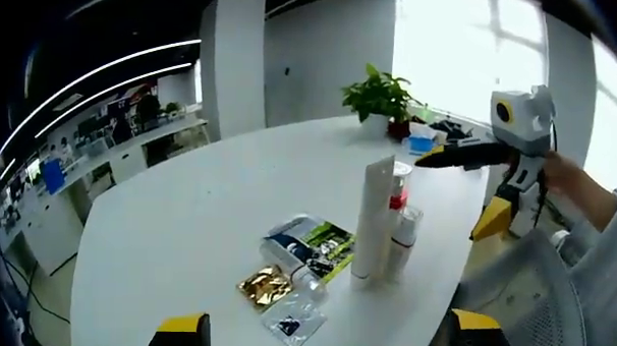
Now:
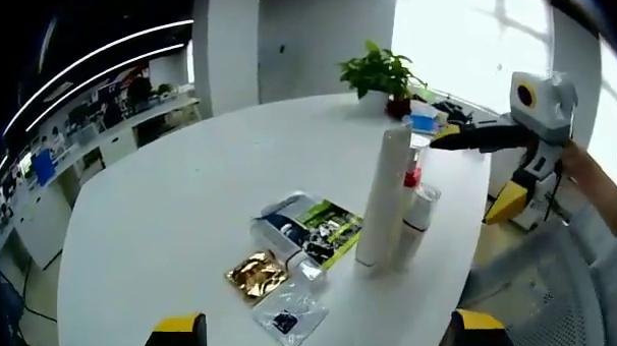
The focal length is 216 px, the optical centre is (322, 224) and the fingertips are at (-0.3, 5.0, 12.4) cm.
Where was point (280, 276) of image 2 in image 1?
[286, 287]
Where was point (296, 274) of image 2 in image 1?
[300, 286]
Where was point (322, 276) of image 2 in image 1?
[322, 288]
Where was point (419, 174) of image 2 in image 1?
[406, 197]
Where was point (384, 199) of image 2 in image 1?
[371, 221]
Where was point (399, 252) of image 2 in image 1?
[389, 266]
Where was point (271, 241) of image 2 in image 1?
[278, 258]
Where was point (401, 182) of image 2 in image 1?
[387, 206]
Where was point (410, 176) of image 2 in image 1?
[396, 199]
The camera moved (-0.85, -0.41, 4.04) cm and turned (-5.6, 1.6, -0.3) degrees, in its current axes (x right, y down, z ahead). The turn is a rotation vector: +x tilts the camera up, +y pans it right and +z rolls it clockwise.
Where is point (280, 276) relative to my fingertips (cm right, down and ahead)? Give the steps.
In image 1: (286, 287)
Lens distortion: too large to triangulate
Estimated depth: about 26.3 cm
Right of the camera: about -5.2 cm
Down from the camera: about 6.6 cm
Offset = (right, down, depth) - fingertips = (-5.2, 6.6, 26.3) - (-0.3, 5.0, 12.4) = (-4.9, 1.6, 13.9) cm
Between the fingers? no
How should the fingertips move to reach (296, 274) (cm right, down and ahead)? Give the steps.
In image 1: (300, 286)
Lens distortion: too large to triangulate
Estimated depth: about 25.0 cm
Right of the camera: about -3.0 cm
Down from the camera: about 6.0 cm
Offset = (right, down, depth) - fingertips = (-3.0, 6.0, 25.0) - (-0.3, 5.0, 12.4) = (-2.7, 1.0, 12.6) cm
Between the fingers? no
